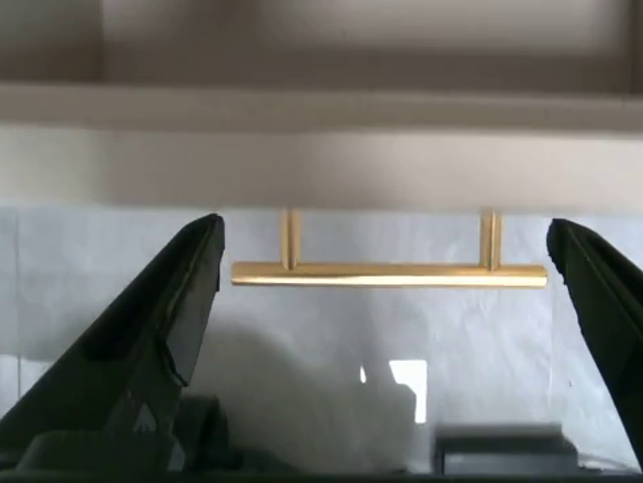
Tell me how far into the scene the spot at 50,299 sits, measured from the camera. approx. 708 mm
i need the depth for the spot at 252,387 approx. 692 mm
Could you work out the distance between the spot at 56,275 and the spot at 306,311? approx. 387 mm
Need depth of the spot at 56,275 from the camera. approx. 704 mm
